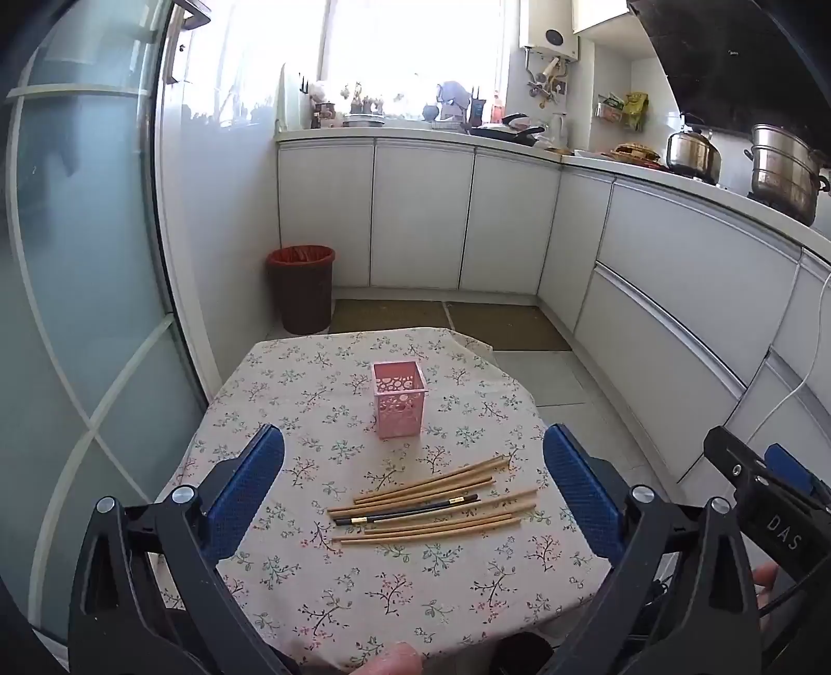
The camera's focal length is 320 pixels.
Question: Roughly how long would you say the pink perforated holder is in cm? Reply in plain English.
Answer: The real-world length of the pink perforated holder comes to approximately 12.0 centimetres.

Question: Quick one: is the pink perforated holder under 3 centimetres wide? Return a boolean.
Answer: false

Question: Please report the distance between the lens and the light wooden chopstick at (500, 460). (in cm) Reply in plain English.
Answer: The depth at the light wooden chopstick at (500, 460) is 47.1 centimetres.

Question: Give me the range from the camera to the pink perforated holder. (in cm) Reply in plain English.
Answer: The camera is separated from the pink perforated holder by 52.2 centimetres.

